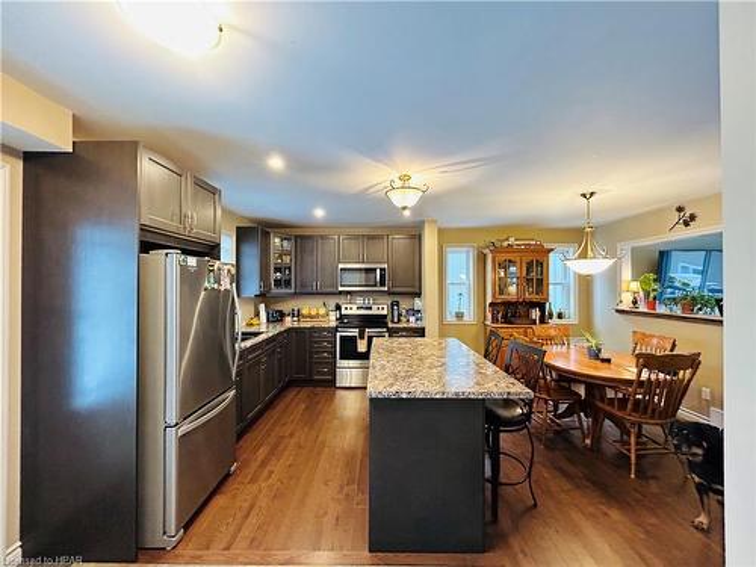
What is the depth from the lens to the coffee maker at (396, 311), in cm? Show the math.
Edges: (395, 299), (396, 323)
True size across the line of sight ~ 37.8 cm
Apparent size = sqrt((396 - 395)**2 + (323 - 299)**2) = 24 px
Focal length ~ 380 px
Depth = focal length * true size / apparent size = 380 * 37.8 / 24 = 598.5 cm
